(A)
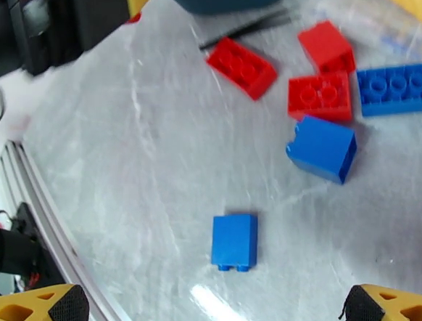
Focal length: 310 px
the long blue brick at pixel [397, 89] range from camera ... 188 mm
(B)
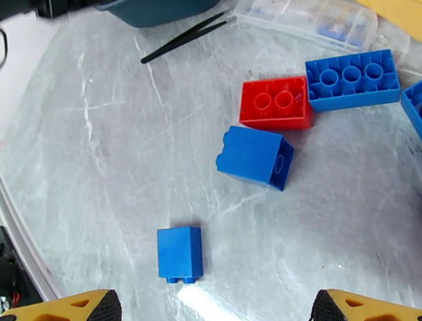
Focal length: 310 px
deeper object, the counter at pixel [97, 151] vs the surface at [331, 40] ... The counter at pixel [97, 151]
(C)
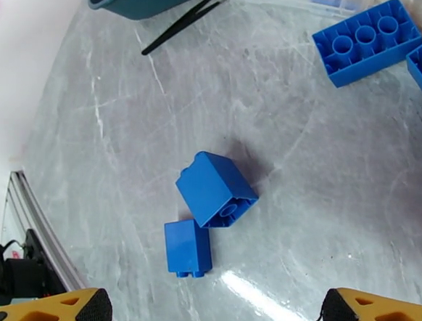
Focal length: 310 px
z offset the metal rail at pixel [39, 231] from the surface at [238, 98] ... 196 mm
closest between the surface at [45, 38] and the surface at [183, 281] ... The surface at [183, 281]
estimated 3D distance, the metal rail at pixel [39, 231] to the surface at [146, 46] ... 330 mm
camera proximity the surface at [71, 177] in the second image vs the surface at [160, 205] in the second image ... The surface at [160, 205] in the second image
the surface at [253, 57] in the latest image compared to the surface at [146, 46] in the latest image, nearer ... The surface at [253, 57] in the latest image
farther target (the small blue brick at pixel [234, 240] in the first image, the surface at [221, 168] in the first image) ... The surface at [221, 168] in the first image
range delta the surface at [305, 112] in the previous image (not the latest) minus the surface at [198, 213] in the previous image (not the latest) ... -44 mm
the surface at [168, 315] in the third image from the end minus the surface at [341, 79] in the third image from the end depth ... 34 mm
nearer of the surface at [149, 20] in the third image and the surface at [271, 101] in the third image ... The surface at [271, 101] in the third image
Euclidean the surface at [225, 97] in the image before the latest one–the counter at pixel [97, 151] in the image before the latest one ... 156 mm
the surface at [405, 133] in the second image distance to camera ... 173 mm
